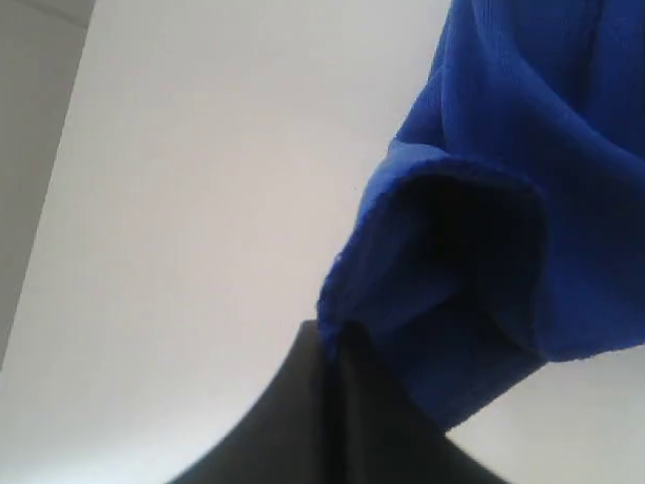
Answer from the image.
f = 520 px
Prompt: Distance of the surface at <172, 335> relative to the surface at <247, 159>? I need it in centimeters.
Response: around 13.2cm

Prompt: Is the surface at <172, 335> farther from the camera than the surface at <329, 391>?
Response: yes

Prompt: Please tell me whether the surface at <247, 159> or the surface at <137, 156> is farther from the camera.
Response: the surface at <137, 156>

